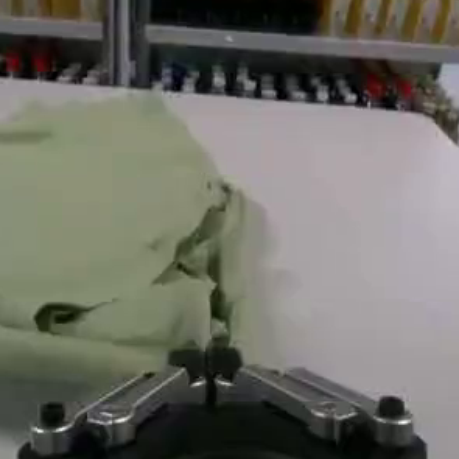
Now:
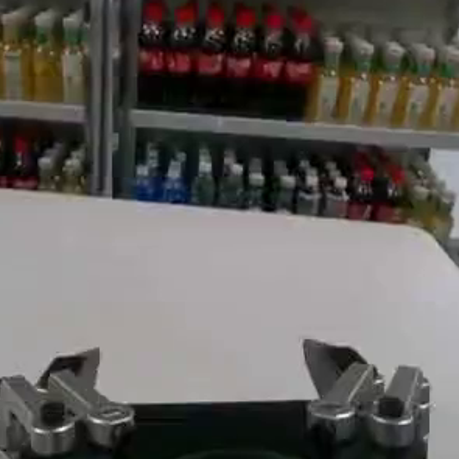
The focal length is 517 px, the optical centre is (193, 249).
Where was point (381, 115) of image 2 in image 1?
[393, 29]
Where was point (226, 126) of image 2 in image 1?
[239, 41]
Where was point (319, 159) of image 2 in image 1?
[330, 77]
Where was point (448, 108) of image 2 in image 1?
out of view
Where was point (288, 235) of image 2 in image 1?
[304, 119]
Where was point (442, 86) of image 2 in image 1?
out of view
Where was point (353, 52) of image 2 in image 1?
out of view
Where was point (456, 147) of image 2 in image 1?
out of view
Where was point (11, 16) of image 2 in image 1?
out of view
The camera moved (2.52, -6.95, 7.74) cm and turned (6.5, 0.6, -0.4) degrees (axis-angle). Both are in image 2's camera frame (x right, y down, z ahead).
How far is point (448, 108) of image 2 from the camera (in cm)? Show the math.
Match in image 1: out of view, so can't triangulate
Depth ≈ 124.6 cm
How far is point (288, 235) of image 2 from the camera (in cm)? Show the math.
Match in image 1: (304, 119)
Lens distortion: small
With the camera's turn undone = (304, 119) rotated by (-6.5, -0.6, 0.4) degrees = (297, 181)
Disparity in y = 181 − 235 = -54 px
Pixels from centre = 181 − 249 = -68 px
Depth = (focal length × move down − pixels from centre × move ahead) ÷ disparity = (517 × (-6.95) − (-68) × 7.74) ÷ (-54) = (-3593.15 − (-526.32)) ÷ (-54) = -3066.83 ÷ (-54) = 56.8 cm
